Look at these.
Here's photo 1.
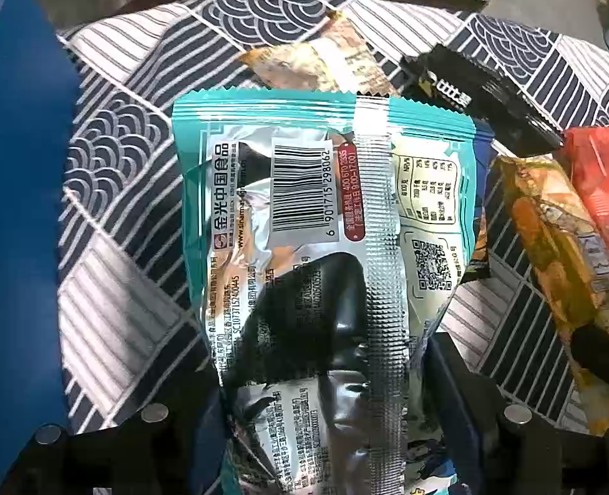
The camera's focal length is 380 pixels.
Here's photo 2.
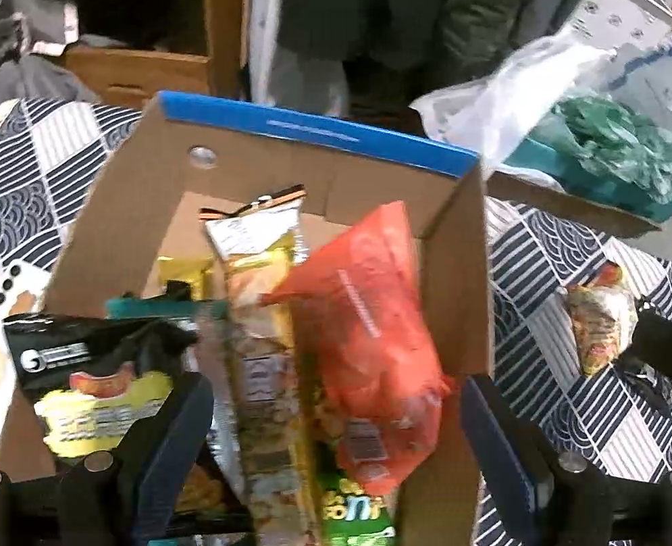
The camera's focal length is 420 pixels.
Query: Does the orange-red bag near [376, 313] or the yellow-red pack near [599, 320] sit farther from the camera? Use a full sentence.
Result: From the camera's viewpoint, the farther of the orange-red bag near [376, 313] and the yellow-red pack near [599, 320] is the yellow-red pack.
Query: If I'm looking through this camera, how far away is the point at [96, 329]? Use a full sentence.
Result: Looking through the camera, the point at [96, 329] is about 5.5 inches away.
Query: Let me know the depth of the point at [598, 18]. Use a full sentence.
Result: Measured from the camera, the point at [598, 18] is 19.6 inches away.
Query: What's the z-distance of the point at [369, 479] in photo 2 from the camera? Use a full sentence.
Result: The point at [369, 479] in photo 2 appears at a camera distance of 7.7 inches.
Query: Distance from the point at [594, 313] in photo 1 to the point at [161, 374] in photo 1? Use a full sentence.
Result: The segment joining the point at [161, 374] in photo 1 and the point at [594, 313] in photo 1 has a length of 8.1 inches.
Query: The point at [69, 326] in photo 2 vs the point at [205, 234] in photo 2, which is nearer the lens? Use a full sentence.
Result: Of the point at [205, 234] in photo 2 and the point at [69, 326] in photo 2, the one nearer the lens is the point at [69, 326] in photo 2.
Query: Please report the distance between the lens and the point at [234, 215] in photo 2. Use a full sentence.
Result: Looking through the camera, the point at [234, 215] in photo 2 is about 11.1 inches away.
